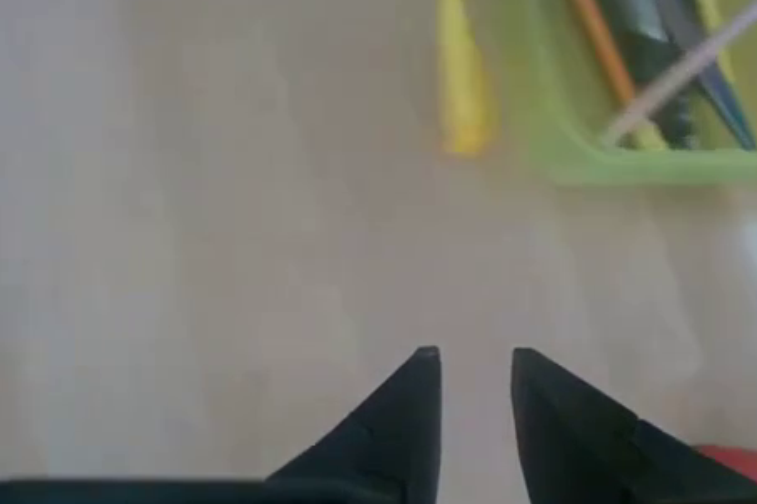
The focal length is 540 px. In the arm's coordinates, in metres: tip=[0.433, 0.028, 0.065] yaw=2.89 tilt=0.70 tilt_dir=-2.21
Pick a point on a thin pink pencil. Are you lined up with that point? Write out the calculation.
Thin pink pencil: at (682, 72)
Going straight down, the gripper lands at: (385, 405)
Offset right in the image ~ 0.133 m
Offset up in the image ~ 0.151 m
Image right, in the arm's axes = (cos(yaw), sin(yaw)) = (cos(2.89), sin(2.89)) = (-0.969, 0.249)
Image up, in the arm's axes = (-sin(yaw), cos(yaw)) = (-0.249, -0.969)
Move = offset right * image right + offset up * image up = 0.133 * (-0.969, 0.249) + 0.151 * (-0.249, -0.969) = (-0.166, -0.113) m
New position = tip + move = (0.433, 0.028) + (-0.166, -0.113) = (0.267, -0.085) m
Distance to move = sqrt((-0.166)**2 + (-0.113)**2) = 0.201 m
Lined up (within 0.02 m)? 0.201 >= 0.02, so no
